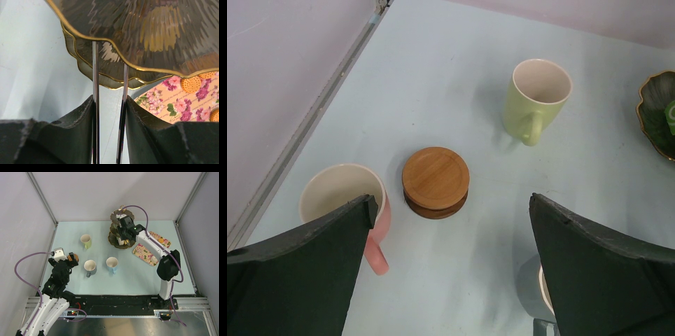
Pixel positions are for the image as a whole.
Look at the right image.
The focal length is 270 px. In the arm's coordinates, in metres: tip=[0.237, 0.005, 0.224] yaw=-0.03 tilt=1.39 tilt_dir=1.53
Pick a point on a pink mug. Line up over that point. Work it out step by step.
Pink mug: pixel (339, 196)
Where the gripper would land: (442, 269)
Offset right in the picture ≈ -0.121 m
Offset up in the picture ≈ 0.068 m
Picture right, in the arm's axes = (cos(yaw), sin(yaw)) = (cos(-0.03), sin(-0.03)) = (1.000, -0.030)
Picture up, in the arm's axes = (-sin(yaw), cos(yaw)) = (0.030, 1.000)
Move = offset right * picture right + offset up * picture up = -0.121 * (1.000, -0.030) + 0.068 * (0.030, 1.000) = (-0.119, 0.072) m
New position = tip + move = (0.237, 0.005) + (-0.119, 0.072) = (0.118, 0.077) m
Distance to move = sqrt((-0.119)^2 + 0.072^2) = 0.139 m
Lined up to begin with (within 0.02 m)? 0.139 >= 0.02, so no
